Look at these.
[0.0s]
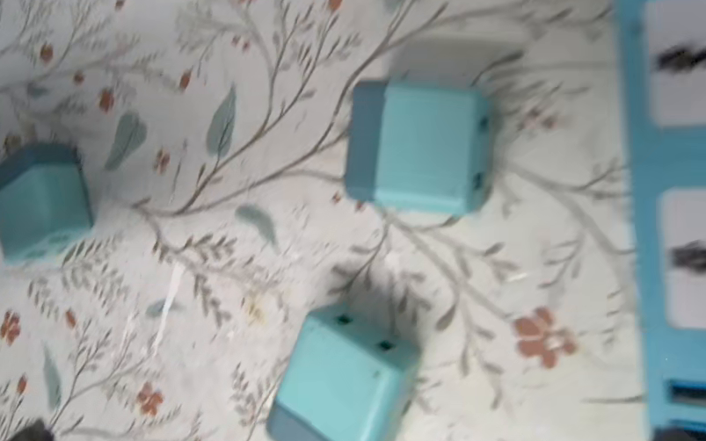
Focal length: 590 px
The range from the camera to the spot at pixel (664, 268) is 16 centimeters.
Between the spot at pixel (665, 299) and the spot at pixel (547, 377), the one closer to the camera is the spot at pixel (665, 299).
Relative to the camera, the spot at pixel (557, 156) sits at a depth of 20 centimeters.
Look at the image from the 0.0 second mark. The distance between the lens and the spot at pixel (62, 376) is 31 centimeters.
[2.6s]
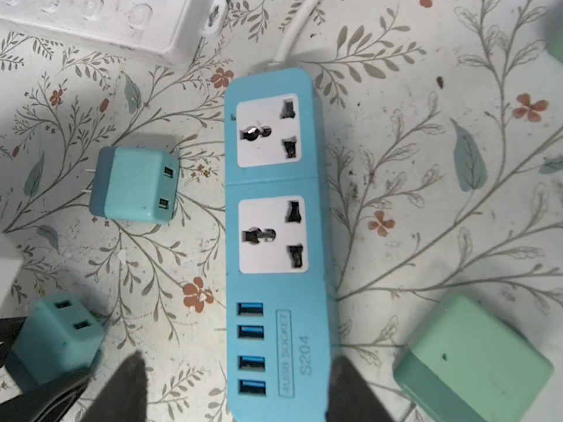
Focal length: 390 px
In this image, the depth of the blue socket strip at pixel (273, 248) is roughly 19 centimeters.
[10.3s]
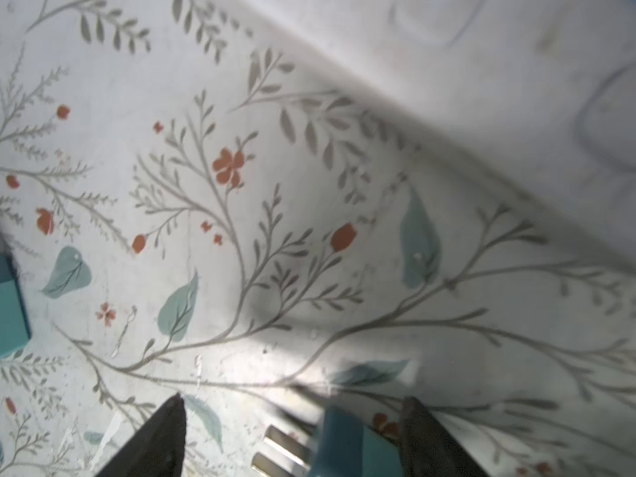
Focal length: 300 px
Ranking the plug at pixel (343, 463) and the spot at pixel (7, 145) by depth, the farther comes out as the spot at pixel (7, 145).
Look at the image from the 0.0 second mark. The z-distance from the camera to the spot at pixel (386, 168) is 20 centimeters.
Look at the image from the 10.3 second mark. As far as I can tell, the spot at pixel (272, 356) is 11 centimeters from the camera.
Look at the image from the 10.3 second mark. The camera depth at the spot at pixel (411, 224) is 10 centimeters.
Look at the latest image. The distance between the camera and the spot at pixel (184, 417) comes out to 9 centimeters.
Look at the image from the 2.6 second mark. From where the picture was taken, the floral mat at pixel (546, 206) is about 20 centimeters away.
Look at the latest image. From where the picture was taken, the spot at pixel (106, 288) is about 13 centimeters away.
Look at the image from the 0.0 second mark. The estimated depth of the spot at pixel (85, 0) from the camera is 30 centimeters.
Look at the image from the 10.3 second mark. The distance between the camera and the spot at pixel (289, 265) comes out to 11 centimeters.
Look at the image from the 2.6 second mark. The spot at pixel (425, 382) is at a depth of 18 centimeters.
